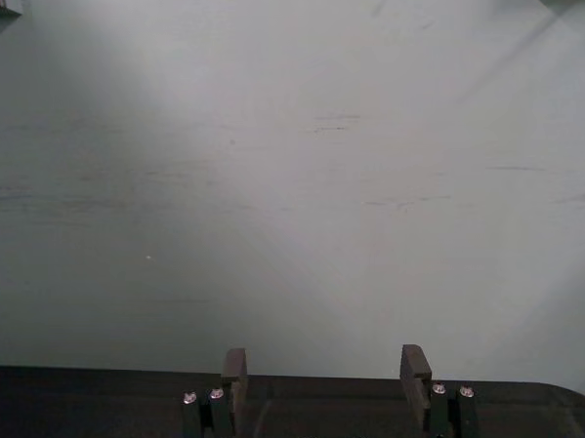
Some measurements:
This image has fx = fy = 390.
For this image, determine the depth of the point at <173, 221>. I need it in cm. The depth is 70.1 centimeters.
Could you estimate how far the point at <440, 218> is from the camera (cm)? Roughly 64.8 centimeters.
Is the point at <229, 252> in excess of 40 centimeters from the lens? Yep
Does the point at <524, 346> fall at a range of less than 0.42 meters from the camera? Nope
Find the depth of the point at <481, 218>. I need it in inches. Around 25.2 inches.
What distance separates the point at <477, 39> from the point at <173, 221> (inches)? approx 23.1 inches
